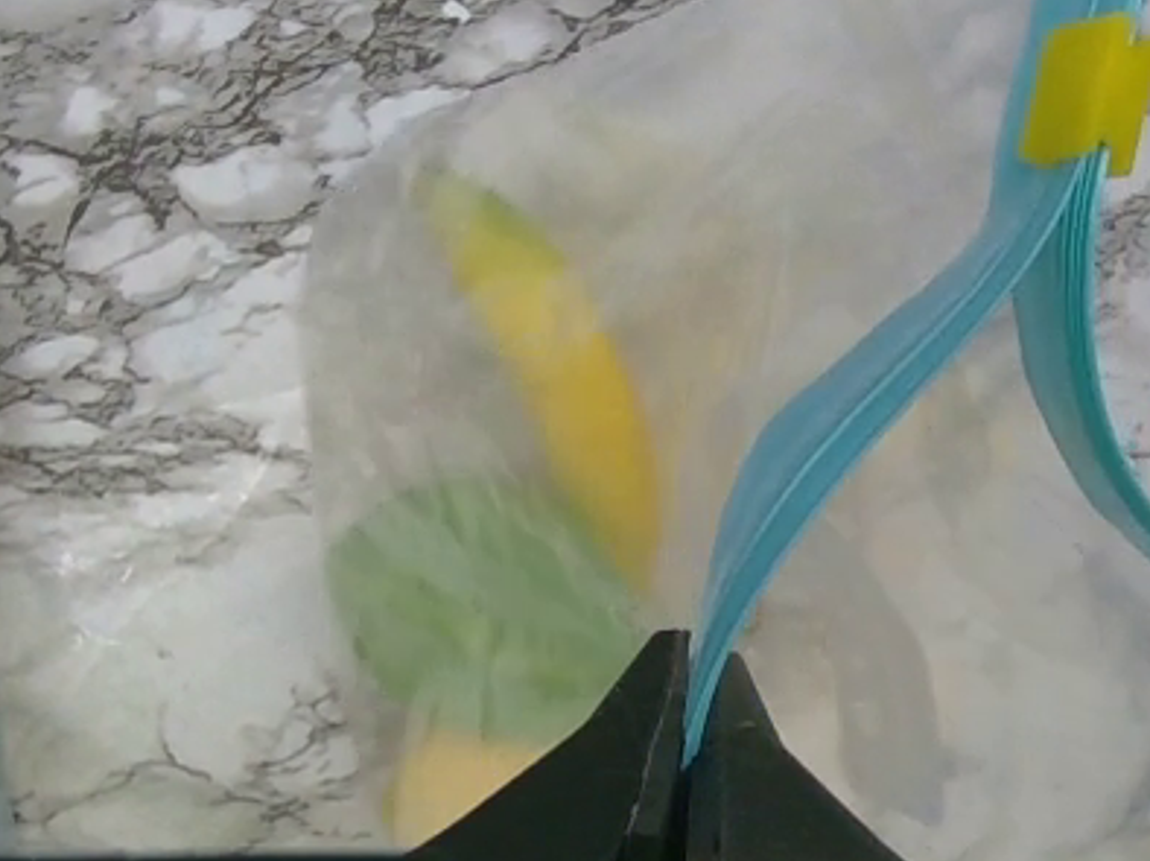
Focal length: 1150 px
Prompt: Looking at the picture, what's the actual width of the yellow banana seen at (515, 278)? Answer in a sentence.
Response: I'd say 0.032 m.

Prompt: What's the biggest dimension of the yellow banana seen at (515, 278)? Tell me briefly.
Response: Best guess, 0.128 m.

